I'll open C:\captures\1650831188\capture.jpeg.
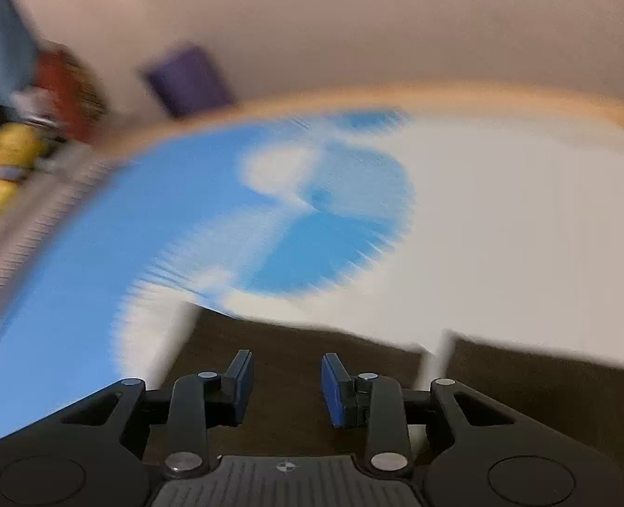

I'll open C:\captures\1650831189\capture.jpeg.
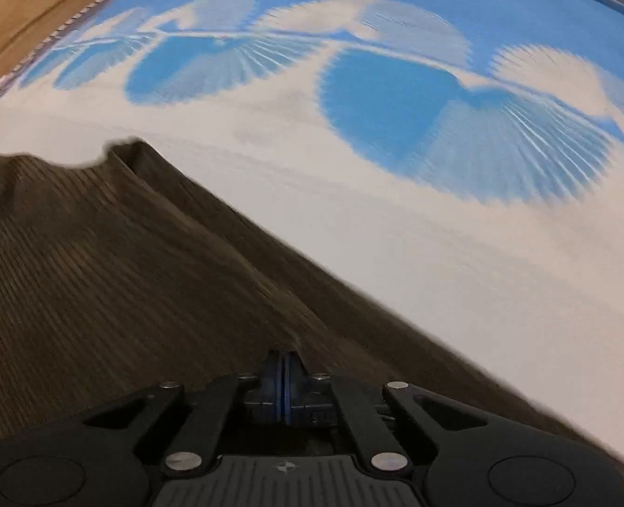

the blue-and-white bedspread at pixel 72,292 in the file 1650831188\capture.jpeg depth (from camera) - 492 mm
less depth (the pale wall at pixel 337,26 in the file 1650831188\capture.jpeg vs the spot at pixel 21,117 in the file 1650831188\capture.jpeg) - The pale wall at pixel 337,26 in the file 1650831188\capture.jpeg
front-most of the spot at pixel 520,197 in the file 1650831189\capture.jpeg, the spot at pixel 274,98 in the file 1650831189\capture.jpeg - The spot at pixel 520,197 in the file 1650831189\capture.jpeg
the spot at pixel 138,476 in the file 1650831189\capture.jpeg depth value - 45 mm
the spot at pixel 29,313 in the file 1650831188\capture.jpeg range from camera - 513 mm
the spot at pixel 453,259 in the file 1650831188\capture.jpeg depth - 282 mm
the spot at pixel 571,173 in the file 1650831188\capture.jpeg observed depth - 285 mm
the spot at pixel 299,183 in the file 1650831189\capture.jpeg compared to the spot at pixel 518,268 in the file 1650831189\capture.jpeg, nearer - The spot at pixel 518,268 in the file 1650831189\capture.jpeg
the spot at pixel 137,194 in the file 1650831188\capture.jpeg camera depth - 655 mm
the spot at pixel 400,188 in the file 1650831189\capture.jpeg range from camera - 215 mm
